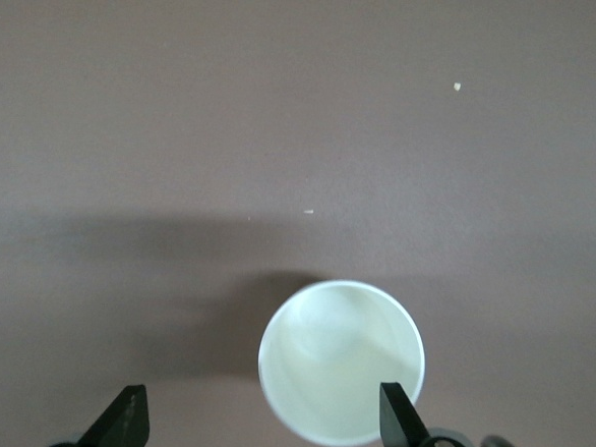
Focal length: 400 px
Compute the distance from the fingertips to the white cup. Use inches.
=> Something like 4.1 inches.
